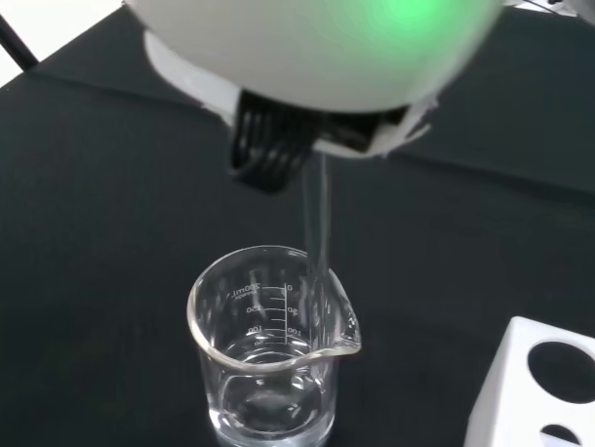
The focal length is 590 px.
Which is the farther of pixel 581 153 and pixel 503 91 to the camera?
pixel 503 91

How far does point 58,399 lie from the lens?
1.057ft

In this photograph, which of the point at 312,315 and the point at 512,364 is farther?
the point at 312,315

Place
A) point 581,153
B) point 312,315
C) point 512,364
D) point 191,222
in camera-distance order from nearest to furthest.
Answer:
1. point 512,364
2. point 312,315
3. point 191,222
4. point 581,153

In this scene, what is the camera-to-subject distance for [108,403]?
1.050 feet

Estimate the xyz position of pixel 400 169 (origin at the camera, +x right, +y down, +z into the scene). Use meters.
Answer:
(0.081, -0.043, 0.467)

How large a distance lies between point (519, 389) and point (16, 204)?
0.365 m

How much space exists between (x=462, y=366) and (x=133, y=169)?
28.6 centimetres

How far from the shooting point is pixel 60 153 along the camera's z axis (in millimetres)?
484

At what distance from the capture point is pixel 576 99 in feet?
1.771

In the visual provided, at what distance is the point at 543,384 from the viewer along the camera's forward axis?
24.1 cm

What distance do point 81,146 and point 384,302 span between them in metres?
0.284

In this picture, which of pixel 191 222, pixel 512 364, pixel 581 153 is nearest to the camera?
pixel 512 364

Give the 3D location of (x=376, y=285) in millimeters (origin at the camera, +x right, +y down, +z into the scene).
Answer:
(50, 40, 379)

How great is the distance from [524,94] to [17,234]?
17.27 inches

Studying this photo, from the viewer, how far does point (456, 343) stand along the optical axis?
347 millimetres

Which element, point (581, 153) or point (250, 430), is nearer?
point (250, 430)

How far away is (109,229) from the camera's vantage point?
0.419 m

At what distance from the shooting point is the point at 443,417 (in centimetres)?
31.3

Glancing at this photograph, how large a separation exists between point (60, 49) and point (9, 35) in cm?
5.0

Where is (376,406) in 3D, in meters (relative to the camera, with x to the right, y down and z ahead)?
(0.042, 0.097, 0.318)

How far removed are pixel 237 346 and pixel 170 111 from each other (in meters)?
0.291

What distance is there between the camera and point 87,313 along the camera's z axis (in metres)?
0.365
